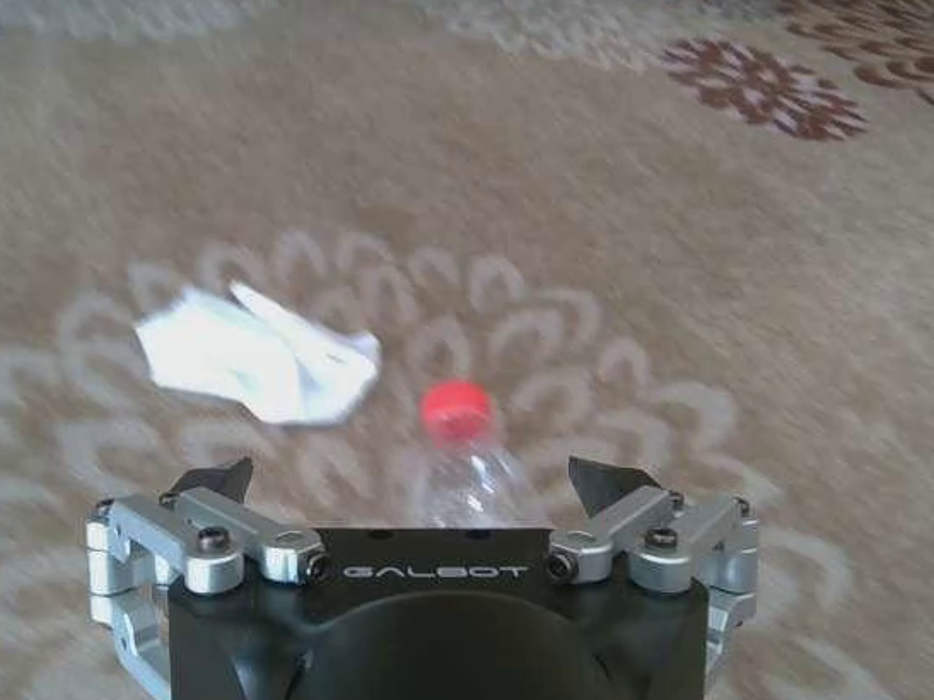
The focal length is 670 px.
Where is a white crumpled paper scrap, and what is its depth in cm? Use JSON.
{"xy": [256, 355], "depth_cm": 33.4}
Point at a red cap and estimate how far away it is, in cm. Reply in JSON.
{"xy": [456, 408], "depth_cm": 30.8}
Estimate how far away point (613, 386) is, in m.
0.384
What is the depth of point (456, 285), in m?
0.422
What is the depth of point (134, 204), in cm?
43.0
